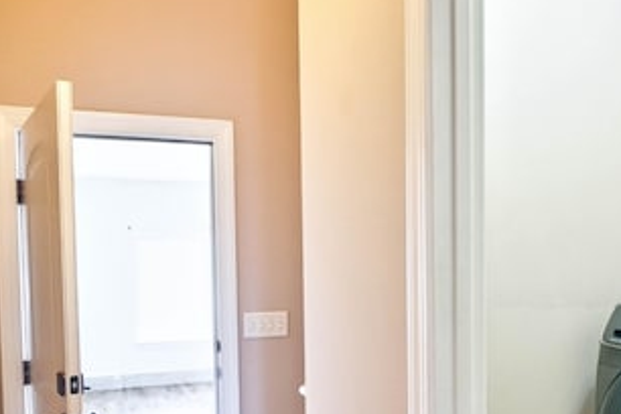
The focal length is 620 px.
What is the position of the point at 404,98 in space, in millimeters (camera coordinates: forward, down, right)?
(1321, -221, 201)

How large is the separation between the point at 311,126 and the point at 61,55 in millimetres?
1421

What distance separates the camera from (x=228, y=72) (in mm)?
3004

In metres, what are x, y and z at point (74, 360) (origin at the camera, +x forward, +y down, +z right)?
(1.87, 0.47, -0.71)

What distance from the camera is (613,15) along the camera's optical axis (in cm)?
219

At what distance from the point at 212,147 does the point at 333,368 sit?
1547 mm

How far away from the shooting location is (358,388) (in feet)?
5.01

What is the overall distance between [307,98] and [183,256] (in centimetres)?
564

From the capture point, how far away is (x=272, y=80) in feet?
10.1

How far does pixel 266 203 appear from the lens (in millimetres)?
3002

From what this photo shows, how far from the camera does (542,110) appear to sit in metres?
2.09

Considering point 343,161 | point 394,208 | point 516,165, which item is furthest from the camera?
point 516,165

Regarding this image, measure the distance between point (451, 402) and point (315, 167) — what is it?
2.90ft

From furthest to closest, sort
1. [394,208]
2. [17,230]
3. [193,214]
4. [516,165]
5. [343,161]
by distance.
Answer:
[193,214] > [17,230] > [516,165] > [343,161] > [394,208]

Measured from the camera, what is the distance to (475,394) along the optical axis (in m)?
1.19

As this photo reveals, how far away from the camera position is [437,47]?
1230mm

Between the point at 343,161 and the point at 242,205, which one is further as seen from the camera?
the point at 242,205

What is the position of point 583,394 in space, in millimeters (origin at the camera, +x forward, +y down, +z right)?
(2024, 652, 952)

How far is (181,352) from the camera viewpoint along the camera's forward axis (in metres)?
7.15

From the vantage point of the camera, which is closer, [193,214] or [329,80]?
[329,80]

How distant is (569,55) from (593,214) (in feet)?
1.79

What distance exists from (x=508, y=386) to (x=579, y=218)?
0.63 metres

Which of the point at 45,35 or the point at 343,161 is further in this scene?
the point at 45,35
